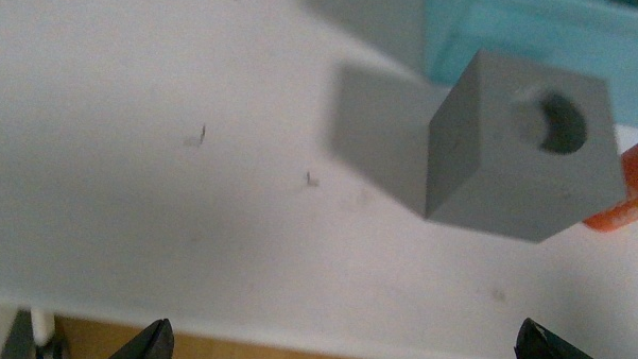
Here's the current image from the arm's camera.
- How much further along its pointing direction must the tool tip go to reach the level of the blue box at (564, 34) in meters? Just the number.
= 0.235
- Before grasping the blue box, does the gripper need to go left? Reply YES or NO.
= NO.
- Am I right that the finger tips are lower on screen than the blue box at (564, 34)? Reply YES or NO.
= YES.
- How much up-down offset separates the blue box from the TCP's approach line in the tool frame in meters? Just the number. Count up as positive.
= 0.045
